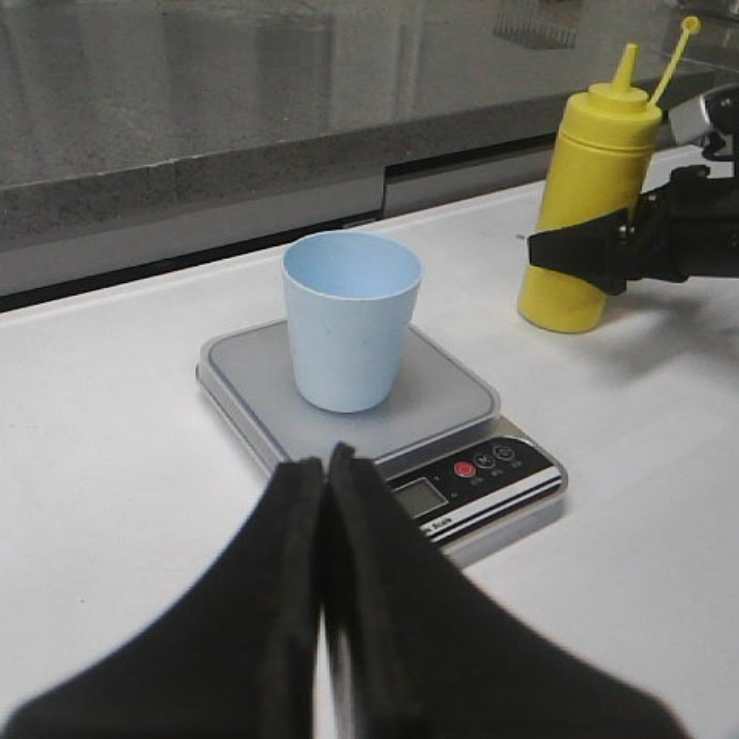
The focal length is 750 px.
Q1. If a line-scan sensor read this frame column by column starting from the left edge, which would it capture first, the bottle @ (610, 123) or the cup?
A1. the cup

Q2. If a tool sweeps the cup leftward in the camera image, does the cup get closer to the bottle @ (610, 123)?
A2. no

Q3. If a loop walks image rows from top to bottom, which of the bottle @ (610, 123) or the cup does it hit first?
A3. the bottle

